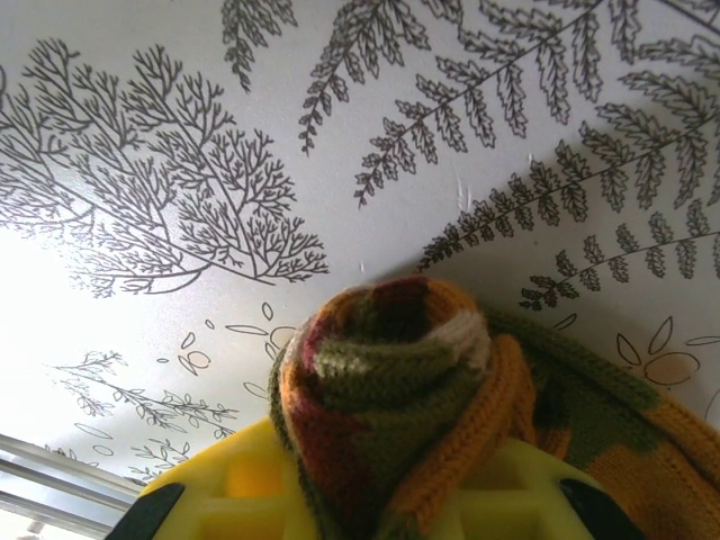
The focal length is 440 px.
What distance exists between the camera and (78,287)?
0.096 metres

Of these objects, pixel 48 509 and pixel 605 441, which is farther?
pixel 48 509

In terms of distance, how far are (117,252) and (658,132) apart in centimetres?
9.8

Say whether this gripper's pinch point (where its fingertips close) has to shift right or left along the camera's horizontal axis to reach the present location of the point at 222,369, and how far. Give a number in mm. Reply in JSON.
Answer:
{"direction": "left", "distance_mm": 37}

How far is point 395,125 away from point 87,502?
0.192 m

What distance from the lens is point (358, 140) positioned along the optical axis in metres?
0.069

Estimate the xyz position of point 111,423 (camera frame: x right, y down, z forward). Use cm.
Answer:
(-7.6, 4.6, 13.1)

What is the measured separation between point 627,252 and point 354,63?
0.056 m

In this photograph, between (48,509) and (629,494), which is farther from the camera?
(48,509)

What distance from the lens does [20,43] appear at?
0.214ft

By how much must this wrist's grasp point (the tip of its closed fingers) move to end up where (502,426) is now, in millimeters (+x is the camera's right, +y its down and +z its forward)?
(20, -9, -24)

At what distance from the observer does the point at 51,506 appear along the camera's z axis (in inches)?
7.01

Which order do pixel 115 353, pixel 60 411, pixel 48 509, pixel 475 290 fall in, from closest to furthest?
pixel 475 290, pixel 115 353, pixel 60 411, pixel 48 509

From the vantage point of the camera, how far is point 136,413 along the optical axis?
126mm

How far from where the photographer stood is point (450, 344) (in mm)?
67

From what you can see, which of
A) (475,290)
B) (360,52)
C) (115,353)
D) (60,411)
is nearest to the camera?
(360,52)

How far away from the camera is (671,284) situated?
7.9 cm

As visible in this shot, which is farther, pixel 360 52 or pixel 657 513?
pixel 657 513

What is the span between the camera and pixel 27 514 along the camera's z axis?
0.611ft

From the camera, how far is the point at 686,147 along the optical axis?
64mm

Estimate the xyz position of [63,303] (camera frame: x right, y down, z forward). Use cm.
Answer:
(-6.9, 0.7, 10.0)

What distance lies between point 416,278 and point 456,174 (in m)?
0.021

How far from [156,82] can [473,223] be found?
0.182 ft

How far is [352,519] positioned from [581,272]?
57 mm

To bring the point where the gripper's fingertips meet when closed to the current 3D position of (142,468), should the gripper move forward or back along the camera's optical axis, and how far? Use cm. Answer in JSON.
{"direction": "forward", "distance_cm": 5.3}

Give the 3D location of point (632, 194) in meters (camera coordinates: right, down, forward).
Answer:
(0.043, -0.012, 0.069)

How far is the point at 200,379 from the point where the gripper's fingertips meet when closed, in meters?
0.048
